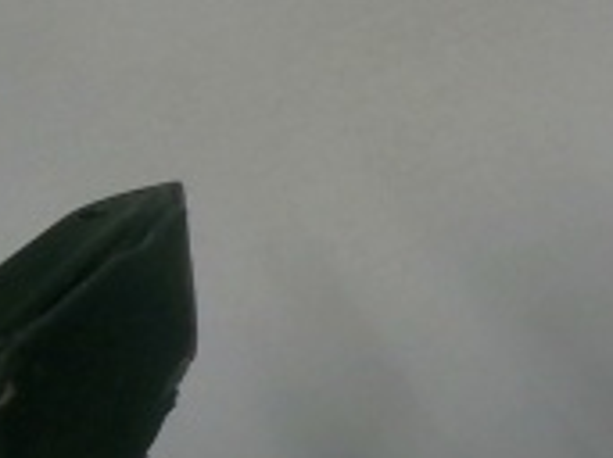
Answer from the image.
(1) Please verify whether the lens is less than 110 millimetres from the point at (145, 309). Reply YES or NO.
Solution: YES
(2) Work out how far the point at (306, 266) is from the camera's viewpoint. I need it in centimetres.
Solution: Roughly 17.2 centimetres from the viewpoint.
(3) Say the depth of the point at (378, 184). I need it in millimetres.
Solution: About 182 millimetres from the camera.
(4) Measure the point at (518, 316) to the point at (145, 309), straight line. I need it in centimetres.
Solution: Close to 9.5 centimetres.
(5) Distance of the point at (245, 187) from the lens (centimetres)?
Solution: I'd estimate 18.9 centimetres.
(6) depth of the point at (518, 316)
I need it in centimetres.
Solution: The camera is 15.5 centimetres from the point at (518, 316).
